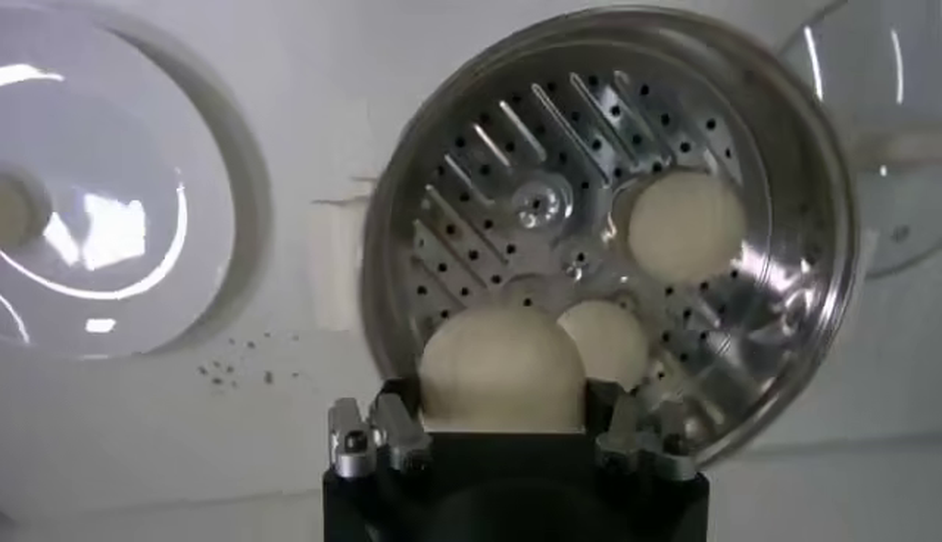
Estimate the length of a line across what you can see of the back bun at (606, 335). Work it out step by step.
Real span ≈ 6.8 cm
Edges: (588, 301), (633, 386)
Apparent span = sqrt((633 - 588)^2 + (386 - 301)^2) = 96 px
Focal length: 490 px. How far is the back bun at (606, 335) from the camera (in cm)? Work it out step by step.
Depth = focal length * real span / apparent span = 490 * 6.8 / 96 = 34.7 cm
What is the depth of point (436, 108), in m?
0.26
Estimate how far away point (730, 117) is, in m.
0.33
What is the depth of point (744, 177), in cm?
34.6
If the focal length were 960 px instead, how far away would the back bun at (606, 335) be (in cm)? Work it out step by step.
Depth = focal length * real span / apparent span = 960 * 6.8 / 96 = 68.0 cm
